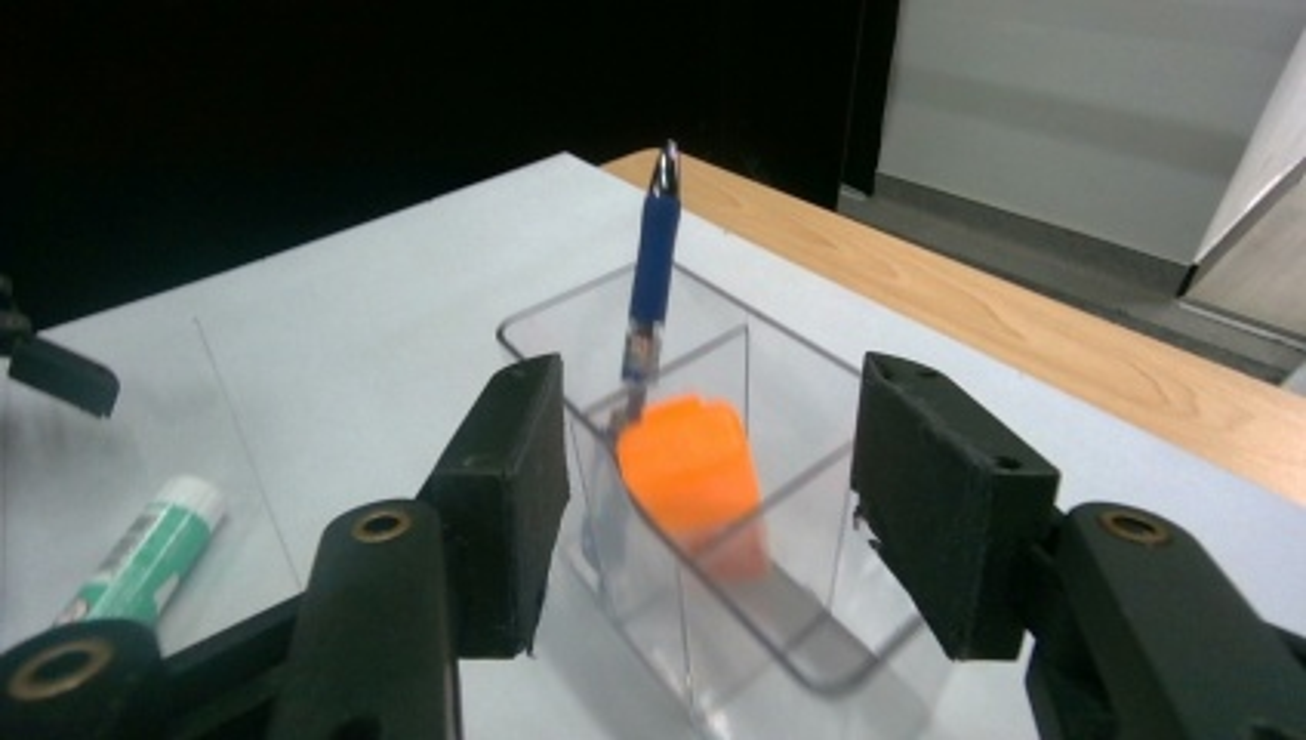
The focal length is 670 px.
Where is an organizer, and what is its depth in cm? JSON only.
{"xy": [765, 664], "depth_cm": 13.0}
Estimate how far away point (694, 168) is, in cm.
57.4
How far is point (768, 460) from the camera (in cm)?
21.3
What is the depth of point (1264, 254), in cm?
152.1
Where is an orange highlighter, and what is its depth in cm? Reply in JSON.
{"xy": [682, 448], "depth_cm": 13.7}
